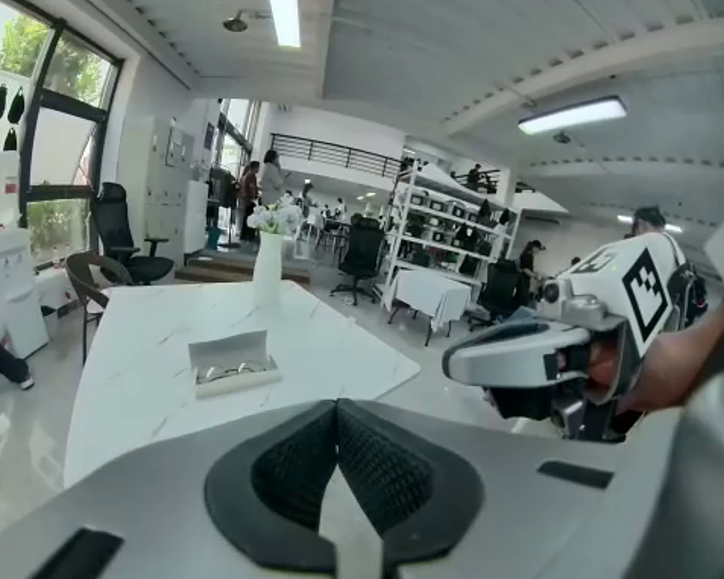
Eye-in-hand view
Q1. For my depth test, please say which of the spot at (x=169, y=190) and the case at (x=232, y=362) is the farther object. Reply in plain English.
A1. It's the spot at (x=169, y=190).

Q2. Please tell me the depth of the spot at (x=243, y=248) as seen from the camera. No need to be exact. Reply in plain English.
A2. It's about 366 cm away.

Q3. is the spot at (x=466, y=189) further away than 700 cm from cam
True or false?
A3. false

Q4. Straight-line distance, the case at (x=232, y=362) to the spot at (x=166, y=190)? No need to be exact. Reply in plain English.
A4. It's about 276 cm.

Q5. Answer this for the image: the spot at (x=410, y=102) closer to the camera than the spot at (x=166, y=190)? True or false?
A5. false

Q6. Judging from the image, how far is the spot at (x=443, y=274) from the spot at (x=243, y=248)? No need to be exact. Reply in plain English.
A6. approx 336 cm

Q7. Does the spot at (x=345, y=335) or the spot at (x=443, y=274) sit farther from the camera? Reply in plain English.
A7. Probably the spot at (x=443, y=274).

